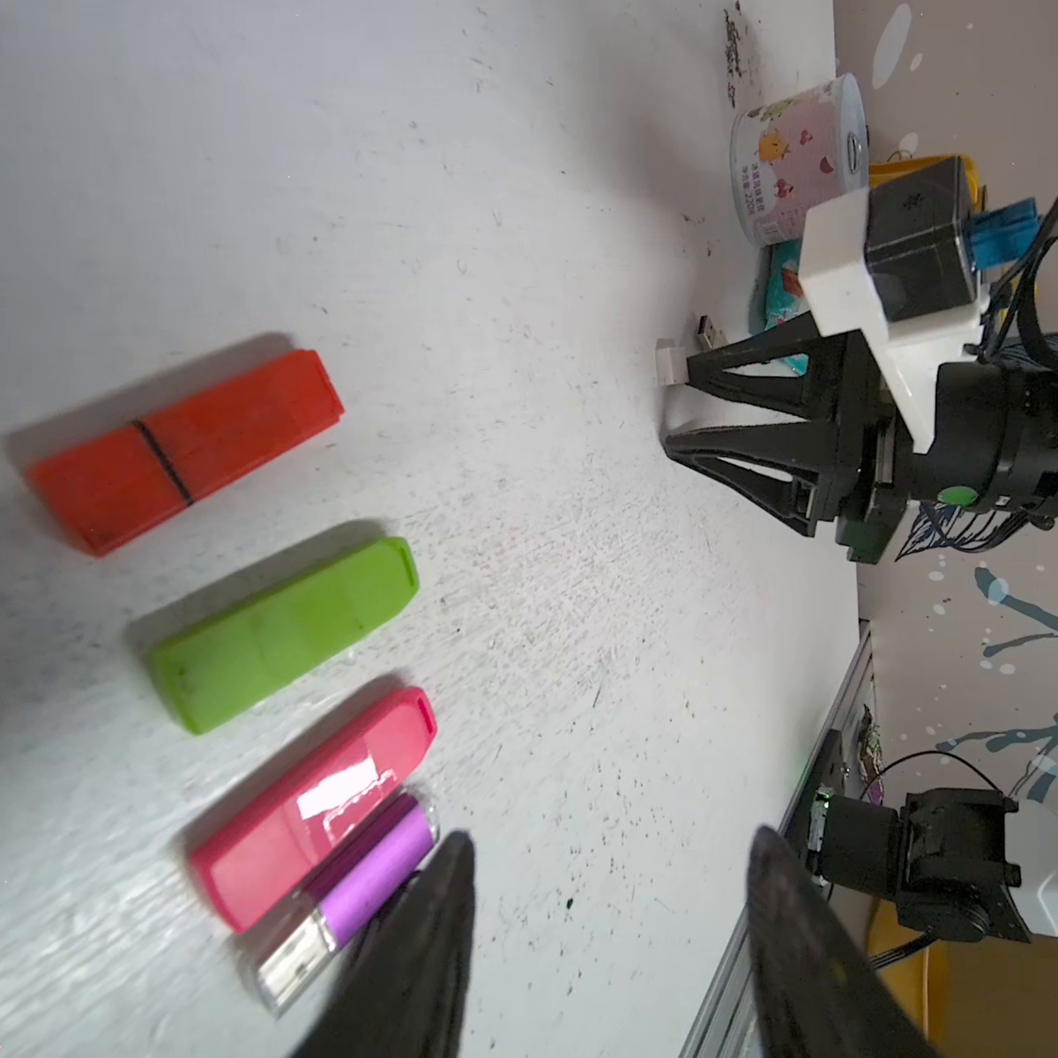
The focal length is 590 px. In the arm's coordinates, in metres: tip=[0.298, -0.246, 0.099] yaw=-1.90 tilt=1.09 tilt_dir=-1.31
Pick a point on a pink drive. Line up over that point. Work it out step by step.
Pink drive: pixel (315, 807)
Going straight down, the gripper lands at: (328, 765)
Error right in the picture: about -0.002 m
Error up in the picture: about -0.008 m
Picture right, in the arm's axes = (cos(yaw), sin(yaw)) = (cos(-1.90), sin(-1.90)) = (-0.323, -0.946)
Picture up, in the arm's axes = (-sin(yaw), cos(yaw)) = (0.946, -0.323)
Move = error right * picture right + error up * picture up = -0.002 * (-0.323, -0.946) + (-0.008) * (0.946, -0.323) = (-0.007, 0.004) m
Goal = tip + move = (0.298, -0.246) + (-0.007, 0.004) = (0.291, -0.242) m
Length of the move = sqrt((-0.007)^2 + 0.004^2) = 0.008 m
Already lined up (within 0.02 m)? 0.008 < 0.02, so yes
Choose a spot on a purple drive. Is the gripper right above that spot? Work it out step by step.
Purple drive: pixel (361, 879)
Going straight down, the gripper lands at: (328, 765)
Error right in the picture: about 0.011 m
Error up in the picture: about -0.028 m
Picture right, in the arm's axes = (cos(yaw), sin(yaw)) = (cos(-1.90), sin(-1.90)) = (-0.323, -0.946)
Picture up, in the arm's axes = (-sin(yaw), cos(yaw)) = (0.946, -0.323)
Move = error right * picture right + error up * picture up = 0.011 * (-0.323, -0.946) + (-0.028) * (0.946, -0.323) = (-0.030, -0.001) m
Goal = tip + move = (0.298, -0.246) + (-0.030, -0.001) = (0.268, -0.247) m
Length of the move = sqrt((-0.030)^2 + (-0.001)^2) = 0.030 m
Lined up (within 0.02 m)? 0.030 >= 0.02, so no
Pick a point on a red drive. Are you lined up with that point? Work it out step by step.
Red drive: pixel (183, 453)
Going straight down, the gripper lands at: (328, 765)
Error right in the picture: about -0.031 m
Error up in the picture: about 0.062 m
Picture right, in the arm's axes = (cos(yaw), sin(yaw)) = (cos(-1.90), sin(-1.90)) = (-0.323, -0.946)
Picture up, in the arm's axes = (-sin(yaw), cos(yaw)) = (0.946, -0.323)
Move = error right * picture right + error up * picture up = -0.031 * (-0.323, -0.946) + 0.062 * (0.946, -0.323) = (0.069, 0.009) m
Goal = tip + move = (0.298, -0.246) + (0.069, 0.009) = (0.367, -0.237) m
Length of the move = sqrt(0.069^2 + 0.009^2) = 0.070 m
Lined up (within 0.02 m)? 0.070 >= 0.02, so no
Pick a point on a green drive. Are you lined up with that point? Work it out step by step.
Green drive: pixel (285, 633)
Going straight down, the gripper lands at: (328, 765)
Error right in the picture: about -0.011 m
Error up in the picture: about 0.029 m
Picture right, in the arm's axes = (cos(yaw), sin(yaw)) = (cos(-1.90), sin(-1.90)) = (-0.323, -0.946)
Picture up, in the arm's axes = (-sin(yaw), cos(yaw)) = (0.946, -0.323)
Move = error right * picture right + error up * picture up = -0.011 * (-0.323, -0.946) + 0.029 * (0.946, -0.323) = (0.031, 0.001) m
Goal = tip + move = (0.298, -0.246) + (0.031, 0.001) = (0.329, -0.245) m
Length of the move = sqrt(0.031^2 + 0.001^2) = 0.031 m
Lined up (within 0.02 m)? 0.031 >= 0.02, so no
